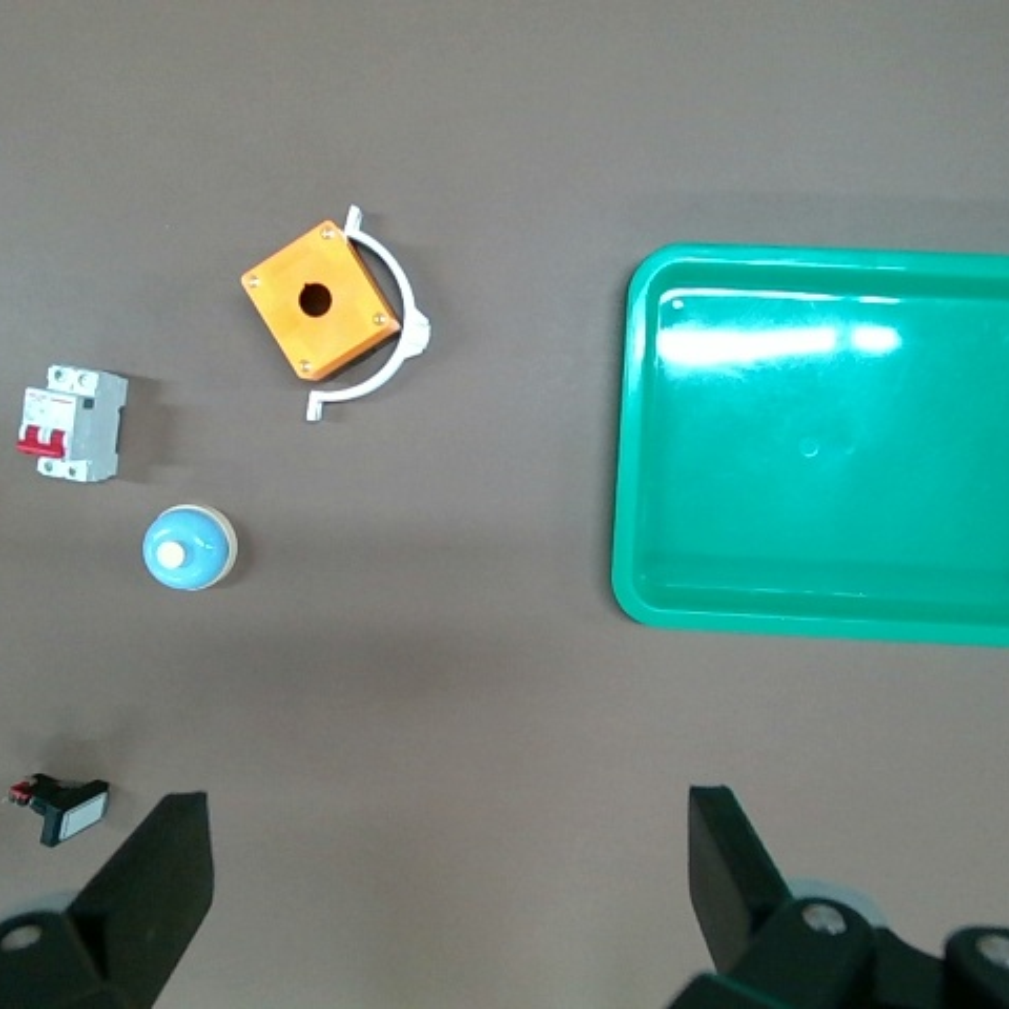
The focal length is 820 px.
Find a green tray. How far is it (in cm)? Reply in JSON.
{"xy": [869, 436], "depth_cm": 57.2}
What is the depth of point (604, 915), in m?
0.627
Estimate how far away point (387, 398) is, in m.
0.591
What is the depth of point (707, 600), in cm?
57.9
